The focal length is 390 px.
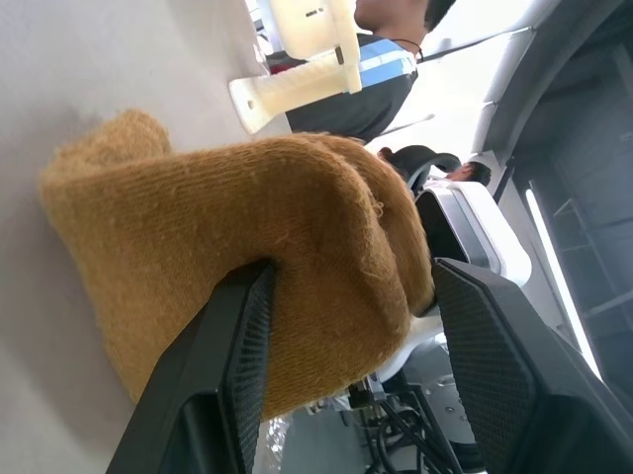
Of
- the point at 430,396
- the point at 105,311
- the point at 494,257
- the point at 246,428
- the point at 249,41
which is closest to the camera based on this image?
the point at 246,428

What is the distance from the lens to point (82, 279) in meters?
0.094

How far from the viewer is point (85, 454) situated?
0.282 feet

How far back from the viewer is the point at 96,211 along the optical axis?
0.282 feet

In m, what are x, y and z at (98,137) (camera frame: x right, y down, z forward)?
(-0.055, -0.025, 0.098)

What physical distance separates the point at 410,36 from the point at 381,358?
3.295 ft

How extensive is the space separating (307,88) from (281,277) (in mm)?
290

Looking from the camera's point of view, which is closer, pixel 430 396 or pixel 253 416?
pixel 253 416

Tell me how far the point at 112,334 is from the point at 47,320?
0.048 feet

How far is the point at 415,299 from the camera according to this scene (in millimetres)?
105

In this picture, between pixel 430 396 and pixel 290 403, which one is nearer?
pixel 290 403

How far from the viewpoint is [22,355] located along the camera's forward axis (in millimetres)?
79

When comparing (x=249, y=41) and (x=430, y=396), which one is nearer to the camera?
(x=430, y=396)

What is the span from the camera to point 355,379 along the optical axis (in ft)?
0.342

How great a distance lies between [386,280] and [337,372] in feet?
0.096

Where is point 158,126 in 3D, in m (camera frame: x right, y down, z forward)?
(-0.048, -0.034, 0.120)

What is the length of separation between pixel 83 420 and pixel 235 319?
0.044 meters

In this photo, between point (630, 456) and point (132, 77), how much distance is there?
7.33 inches

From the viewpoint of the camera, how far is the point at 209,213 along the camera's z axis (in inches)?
3.52

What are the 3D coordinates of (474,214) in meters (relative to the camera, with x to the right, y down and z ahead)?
(0.057, -0.008, 0.140)

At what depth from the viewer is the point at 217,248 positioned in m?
0.094

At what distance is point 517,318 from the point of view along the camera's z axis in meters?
0.068

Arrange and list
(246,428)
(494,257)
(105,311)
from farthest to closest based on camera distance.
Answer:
(494,257), (105,311), (246,428)
